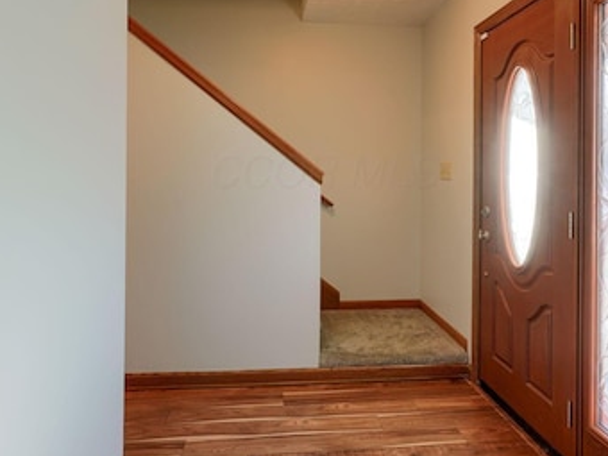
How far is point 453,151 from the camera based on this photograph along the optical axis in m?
3.02

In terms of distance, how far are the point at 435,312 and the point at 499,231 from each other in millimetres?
1211

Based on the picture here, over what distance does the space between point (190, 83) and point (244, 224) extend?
84cm

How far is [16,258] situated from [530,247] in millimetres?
1971

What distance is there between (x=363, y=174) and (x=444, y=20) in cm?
131

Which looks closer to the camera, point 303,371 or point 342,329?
point 303,371

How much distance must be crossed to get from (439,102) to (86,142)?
254cm

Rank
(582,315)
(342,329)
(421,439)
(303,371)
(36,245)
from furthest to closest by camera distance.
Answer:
(342,329), (303,371), (421,439), (582,315), (36,245)

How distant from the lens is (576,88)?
1.71m

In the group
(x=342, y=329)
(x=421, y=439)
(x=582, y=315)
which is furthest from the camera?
(x=342, y=329)

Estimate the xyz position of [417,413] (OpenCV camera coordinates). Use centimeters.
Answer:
(57, 90, 245)

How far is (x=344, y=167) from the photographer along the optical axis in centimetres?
375

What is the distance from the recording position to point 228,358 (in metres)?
2.79

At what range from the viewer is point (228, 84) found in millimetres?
3591

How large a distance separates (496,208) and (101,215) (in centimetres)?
188

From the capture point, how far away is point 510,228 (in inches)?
91.1

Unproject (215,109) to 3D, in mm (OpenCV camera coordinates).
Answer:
(-487, -669, 2571)

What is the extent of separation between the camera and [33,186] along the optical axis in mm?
1134

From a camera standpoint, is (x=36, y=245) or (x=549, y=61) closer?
(x=36, y=245)

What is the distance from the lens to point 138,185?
2639 millimetres

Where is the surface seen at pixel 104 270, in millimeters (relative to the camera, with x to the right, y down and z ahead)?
(-677, 133, 1670)

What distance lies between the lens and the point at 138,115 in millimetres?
2558
